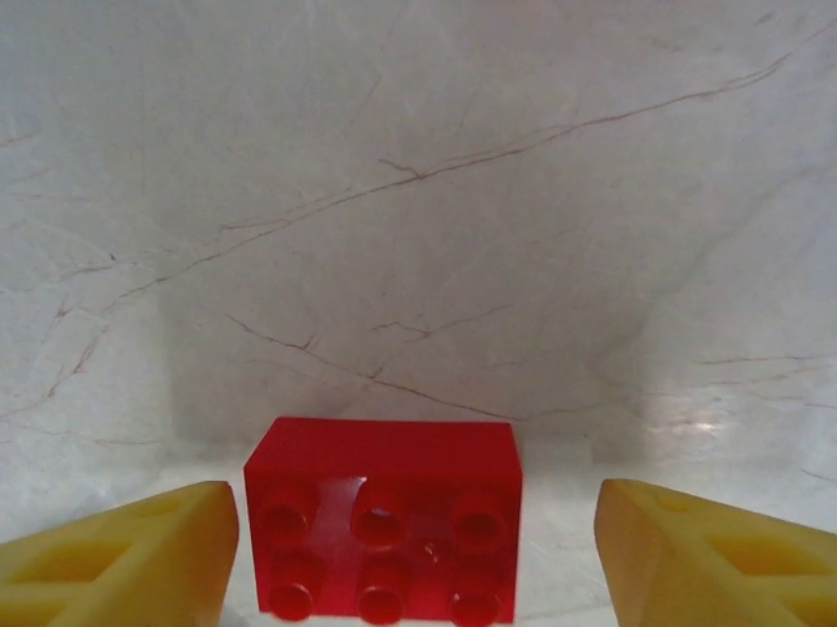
teleop check: sideways distance from claw to the red lego? Left by 0.5 cm.
